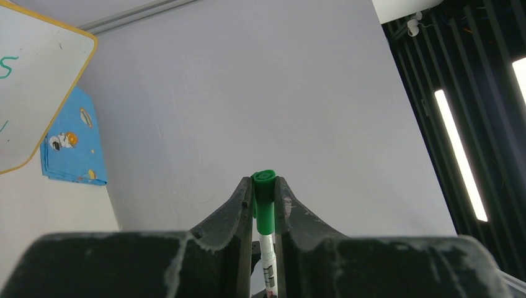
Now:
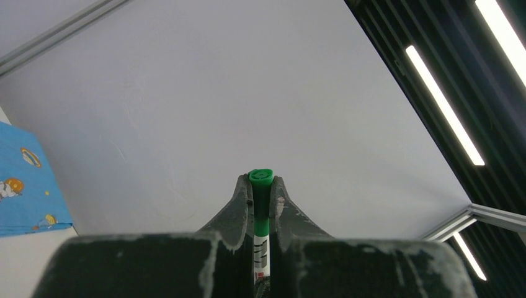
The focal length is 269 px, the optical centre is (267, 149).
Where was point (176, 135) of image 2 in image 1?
[210, 127]
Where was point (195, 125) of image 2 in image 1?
[229, 121]
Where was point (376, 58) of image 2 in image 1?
[403, 99]
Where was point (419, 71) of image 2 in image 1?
[443, 115]
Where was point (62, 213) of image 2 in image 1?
[101, 172]
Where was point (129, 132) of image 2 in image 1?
[170, 114]
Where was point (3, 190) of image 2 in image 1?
[63, 140]
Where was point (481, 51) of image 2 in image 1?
[507, 110]
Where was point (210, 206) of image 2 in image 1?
[225, 196]
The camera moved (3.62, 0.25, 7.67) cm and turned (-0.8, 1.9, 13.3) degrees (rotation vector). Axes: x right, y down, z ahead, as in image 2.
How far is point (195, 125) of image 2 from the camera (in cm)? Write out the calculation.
Same point in image 1: (229, 121)
Lens distortion: small
Without the rotation = (229, 121) rotated by (0.8, -1.9, -13.3) degrees = (214, 128)
Disparity in x = 214 - 195 = 19 px
Pixels from centre = 214 - 267 = -53 px
Depth = (focal length * move right - pixels from centre * move ahead) / disparity = (269 * 3.62 - (-53) * 7.67) / 19 = (973.78 - (-406.51)) / 19 = 1380.29 / 19 = 72.6 cm
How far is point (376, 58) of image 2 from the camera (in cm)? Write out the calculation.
Same point in image 1: (403, 99)
Lens distortion: small
Without the rotation = (403, 99) rotated by (0.8, -1.9, -13.3) degrees = (377, 67)
Disparity in y = 67 - 58 = 9 px, too small to triangulate
Depth by eye ≈ 74.3 cm
